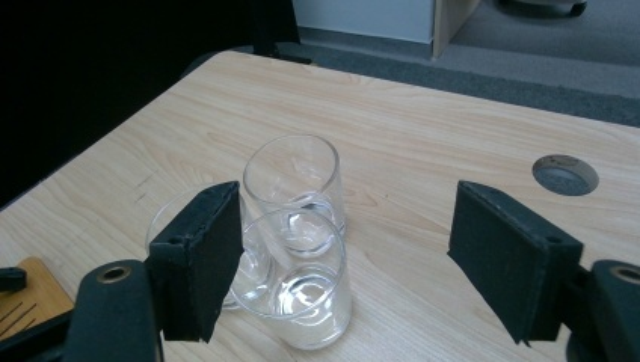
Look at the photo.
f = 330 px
the point at column 435, row 83 range from camera (mm) = 1346
farther from lens, the point at column 15, row 236 or the point at column 415, row 303 = point at column 15, row 236
the point at column 313, row 107 camera depth (mm) = 429
the point at column 251, row 39 depth (from camera) (mm) = 1500
depth at the point at column 144, row 36 (mm) = 1135
the point at column 251, row 39–the point at column 313, row 107 distance (mm) = 1243
the point at column 289, row 270 range from camera (mm) = 272
